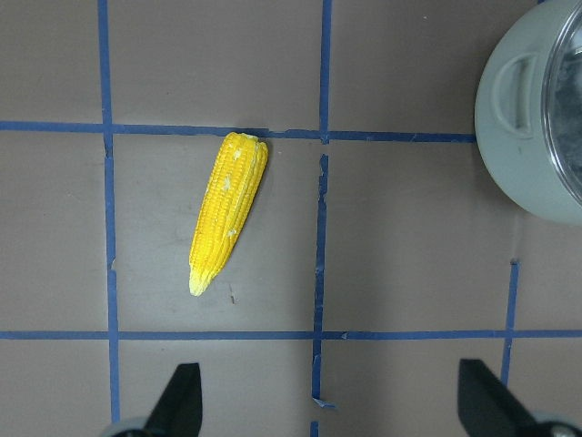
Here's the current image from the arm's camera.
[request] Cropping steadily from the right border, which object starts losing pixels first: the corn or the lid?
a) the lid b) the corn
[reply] a) the lid
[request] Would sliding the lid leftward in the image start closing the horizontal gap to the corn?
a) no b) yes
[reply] b) yes
